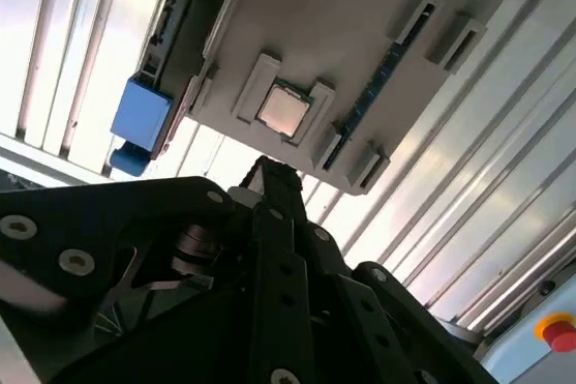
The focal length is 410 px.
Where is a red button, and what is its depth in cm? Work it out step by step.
Location: (561, 334)
Edges: (560, 321), (560, 351)
Apparent size = 351 − 321 = 30 px
Physical size ≈ 2.8 cm
Distance = focal length × physical size ÷ apparent size = 410 × 2.8 ÷ 30 = 38.3 cm
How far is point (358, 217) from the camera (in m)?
0.390
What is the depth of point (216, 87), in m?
0.322
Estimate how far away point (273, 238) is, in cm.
11.4
